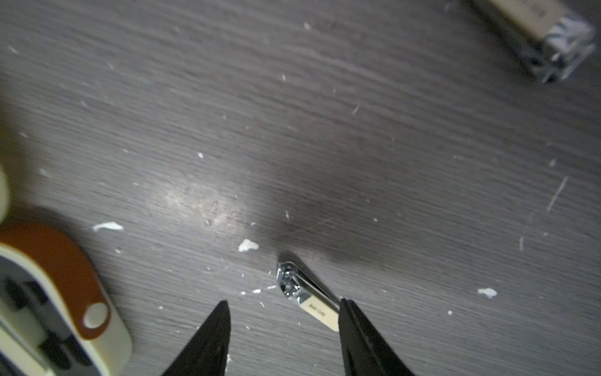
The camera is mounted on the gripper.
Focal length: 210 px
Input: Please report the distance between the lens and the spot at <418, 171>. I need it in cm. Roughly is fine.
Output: about 10 centimeters
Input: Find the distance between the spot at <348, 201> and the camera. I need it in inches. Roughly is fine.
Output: about 4 inches
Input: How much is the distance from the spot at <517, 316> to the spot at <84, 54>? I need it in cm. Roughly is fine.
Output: about 25 centimeters
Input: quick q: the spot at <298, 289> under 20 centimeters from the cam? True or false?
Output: true
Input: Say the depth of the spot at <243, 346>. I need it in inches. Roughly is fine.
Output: about 5 inches
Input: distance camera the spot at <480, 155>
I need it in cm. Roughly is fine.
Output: about 10 centimeters
